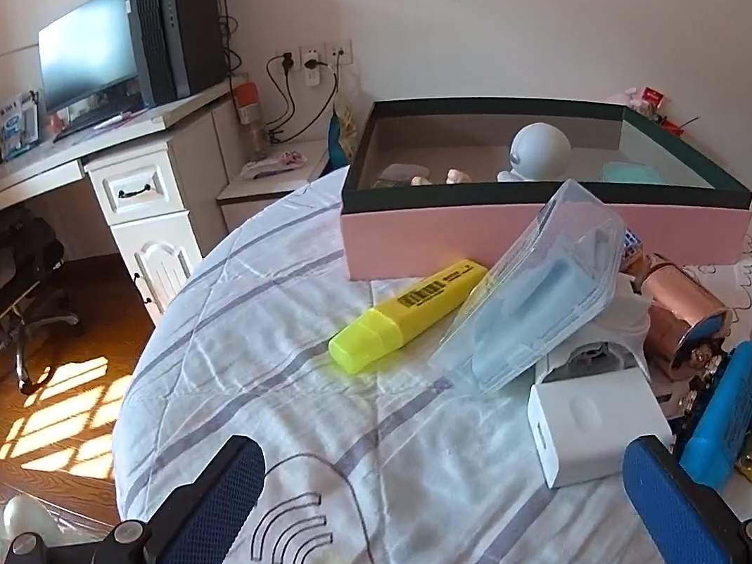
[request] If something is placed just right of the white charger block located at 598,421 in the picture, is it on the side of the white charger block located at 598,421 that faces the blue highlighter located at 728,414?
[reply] yes
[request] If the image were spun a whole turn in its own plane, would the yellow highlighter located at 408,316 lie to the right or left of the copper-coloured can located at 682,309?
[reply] left
